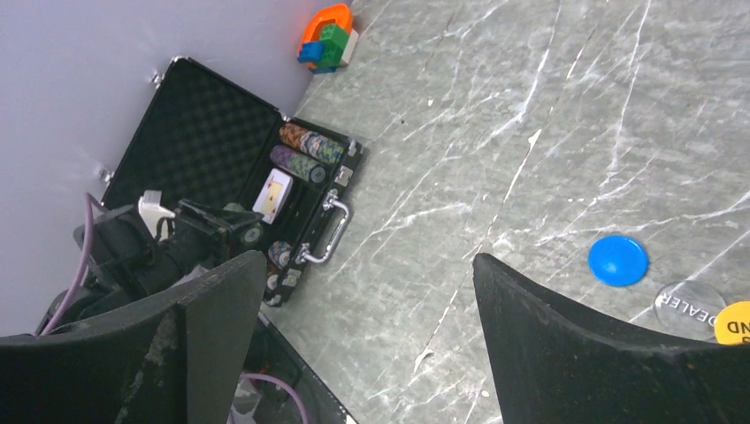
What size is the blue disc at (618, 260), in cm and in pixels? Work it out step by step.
True size ≈ 5.0 cm
Endpoints: (607, 283), (630, 237)
Apparent size = √((630 - 607)² + (283 - 237)²) = 51 px
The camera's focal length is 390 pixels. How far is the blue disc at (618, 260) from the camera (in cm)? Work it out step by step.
Depth = focal length × true size / apparent size = 390 × 5.0 / 51 = 38.2 cm
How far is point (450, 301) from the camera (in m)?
0.464
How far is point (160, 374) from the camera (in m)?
0.081
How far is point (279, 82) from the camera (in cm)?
79.8
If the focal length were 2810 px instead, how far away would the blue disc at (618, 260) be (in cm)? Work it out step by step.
Depth = focal length × true size / apparent size = 2810 × 5.0 / 51 = 275.5 cm
